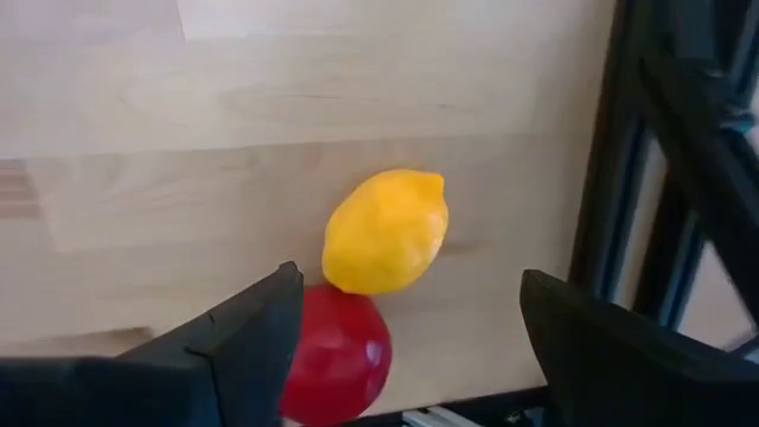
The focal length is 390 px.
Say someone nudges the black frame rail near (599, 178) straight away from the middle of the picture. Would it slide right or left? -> right
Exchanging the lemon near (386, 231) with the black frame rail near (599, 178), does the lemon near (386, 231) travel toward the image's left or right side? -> right
